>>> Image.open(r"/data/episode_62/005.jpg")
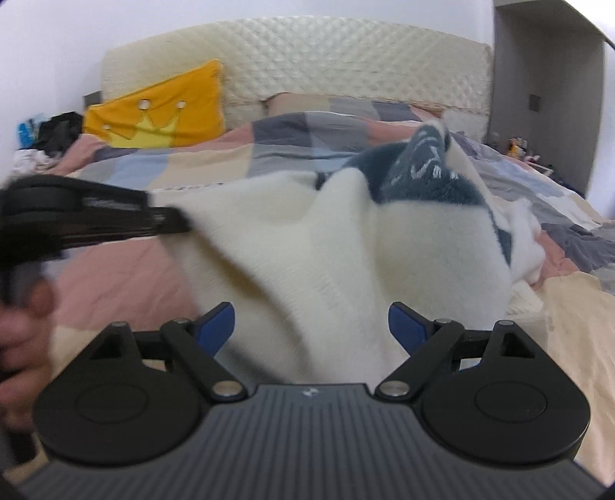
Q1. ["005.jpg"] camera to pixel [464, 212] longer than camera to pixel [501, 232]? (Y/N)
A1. N

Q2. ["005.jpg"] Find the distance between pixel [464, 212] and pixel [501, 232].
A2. 10.0 cm

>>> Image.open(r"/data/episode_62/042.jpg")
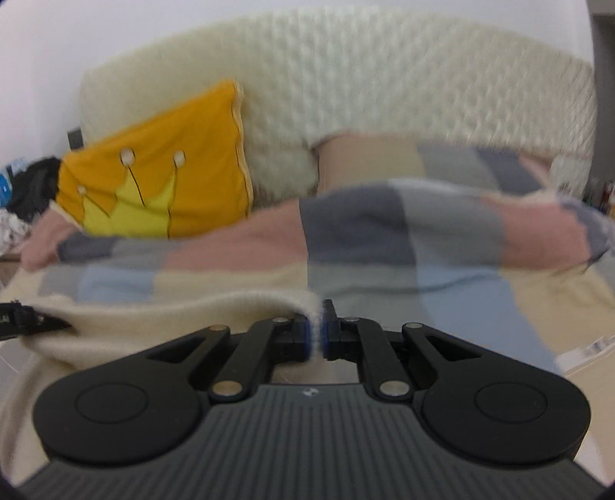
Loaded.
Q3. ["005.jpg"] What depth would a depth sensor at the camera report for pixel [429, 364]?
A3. 6.5 cm

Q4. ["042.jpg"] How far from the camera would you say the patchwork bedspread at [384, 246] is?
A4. 45.5 cm

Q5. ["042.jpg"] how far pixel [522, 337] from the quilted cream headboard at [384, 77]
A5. 66.2 cm

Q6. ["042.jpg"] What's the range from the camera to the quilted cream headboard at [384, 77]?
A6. 64.2 cm

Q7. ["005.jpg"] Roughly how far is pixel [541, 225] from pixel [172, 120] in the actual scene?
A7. 111.8 cm

